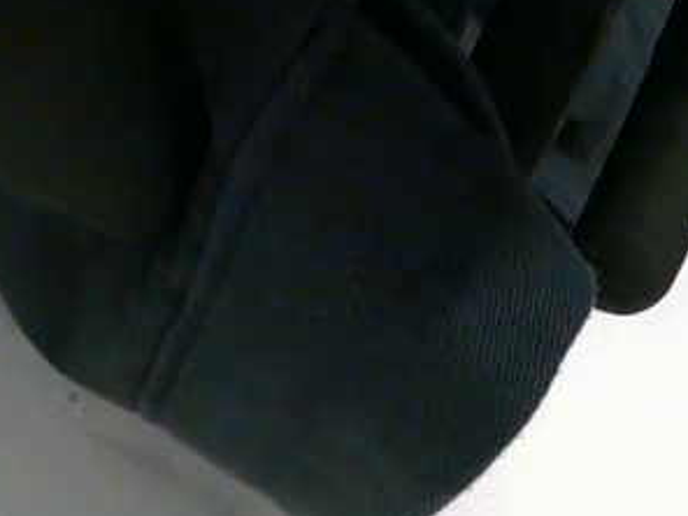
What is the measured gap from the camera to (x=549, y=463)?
241 mm

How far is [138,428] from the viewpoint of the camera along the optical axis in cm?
16.5

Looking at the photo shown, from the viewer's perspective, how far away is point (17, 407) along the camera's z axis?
151 mm

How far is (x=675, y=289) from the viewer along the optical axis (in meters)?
0.363

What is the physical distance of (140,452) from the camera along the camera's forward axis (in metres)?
0.162

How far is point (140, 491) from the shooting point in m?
0.158

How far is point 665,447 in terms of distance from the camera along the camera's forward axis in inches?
11.24
